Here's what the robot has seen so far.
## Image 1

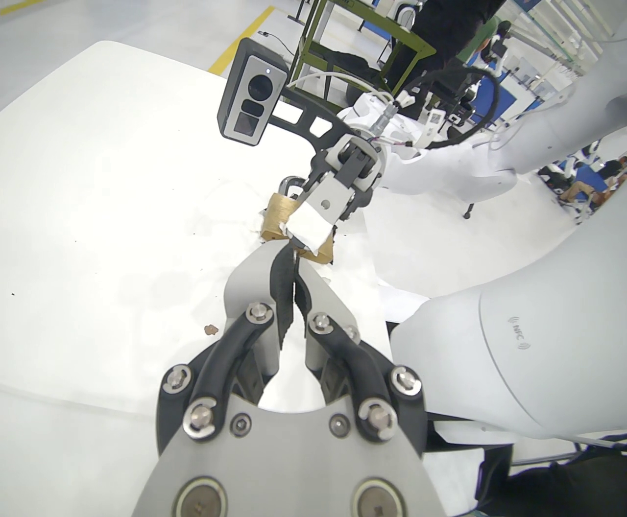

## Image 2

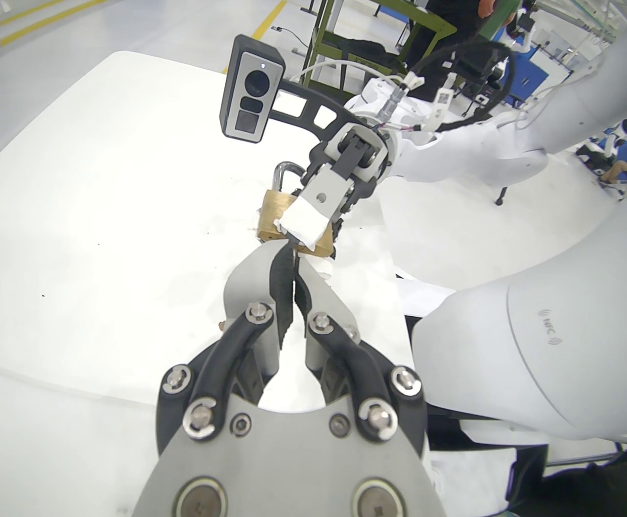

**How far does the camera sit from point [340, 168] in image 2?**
approx. 13.6cm

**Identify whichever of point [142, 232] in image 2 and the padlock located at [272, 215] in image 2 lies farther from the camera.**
point [142, 232] in image 2

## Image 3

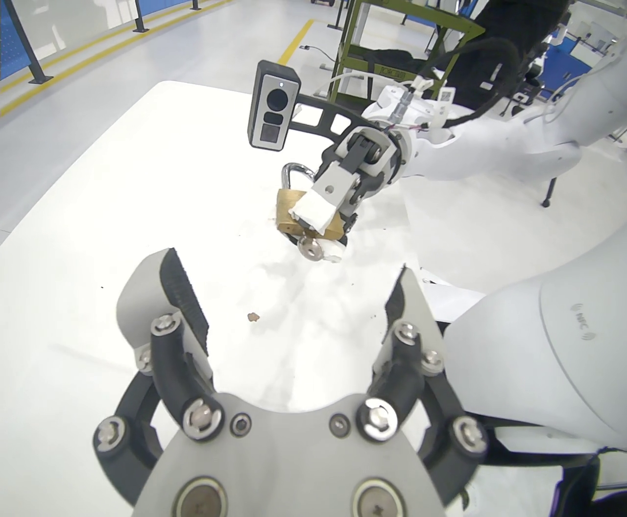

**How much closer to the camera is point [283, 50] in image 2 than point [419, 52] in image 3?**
95.7cm

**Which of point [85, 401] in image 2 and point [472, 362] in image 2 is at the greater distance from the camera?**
point [472, 362] in image 2

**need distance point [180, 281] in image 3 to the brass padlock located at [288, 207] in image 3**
approx. 8.0cm

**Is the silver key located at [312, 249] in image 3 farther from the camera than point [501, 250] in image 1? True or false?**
false

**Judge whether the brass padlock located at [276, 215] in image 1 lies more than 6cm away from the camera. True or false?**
true

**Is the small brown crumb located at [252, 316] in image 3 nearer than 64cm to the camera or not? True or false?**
true

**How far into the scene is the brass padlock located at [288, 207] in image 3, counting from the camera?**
approx. 15.2cm

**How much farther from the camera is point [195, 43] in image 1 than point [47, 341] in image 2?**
172.4cm

